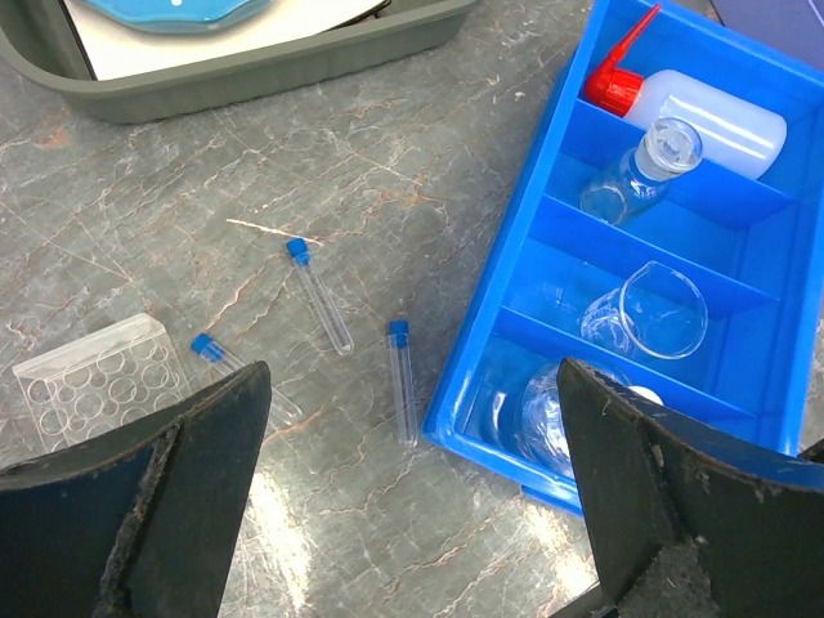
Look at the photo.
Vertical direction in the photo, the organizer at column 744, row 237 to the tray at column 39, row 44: up.
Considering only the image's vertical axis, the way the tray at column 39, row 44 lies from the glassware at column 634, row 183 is up.
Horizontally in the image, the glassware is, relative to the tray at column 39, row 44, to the right.
